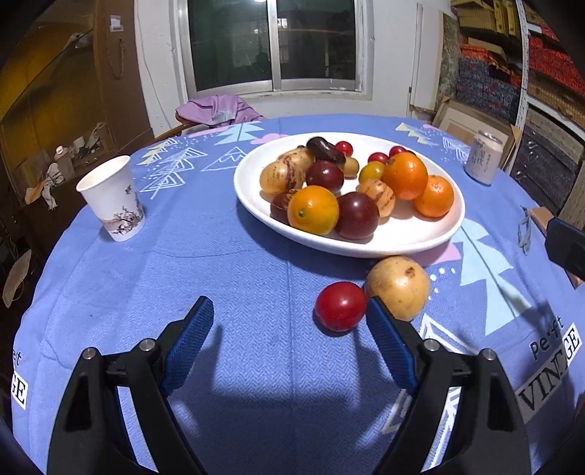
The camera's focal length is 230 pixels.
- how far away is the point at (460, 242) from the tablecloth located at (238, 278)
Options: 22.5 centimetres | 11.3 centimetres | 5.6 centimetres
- 22.5 centimetres
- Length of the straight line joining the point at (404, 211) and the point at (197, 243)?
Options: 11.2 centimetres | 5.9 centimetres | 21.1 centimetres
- 21.1 centimetres
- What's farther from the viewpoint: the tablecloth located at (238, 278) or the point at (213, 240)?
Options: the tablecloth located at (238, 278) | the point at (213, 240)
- the point at (213, 240)
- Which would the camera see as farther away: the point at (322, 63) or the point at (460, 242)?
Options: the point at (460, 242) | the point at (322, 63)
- the point at (322, 63)
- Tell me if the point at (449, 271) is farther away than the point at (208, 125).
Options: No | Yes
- No
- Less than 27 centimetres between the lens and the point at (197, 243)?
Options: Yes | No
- Yes
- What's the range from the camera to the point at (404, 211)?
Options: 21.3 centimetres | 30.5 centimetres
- 21.3 centimetres
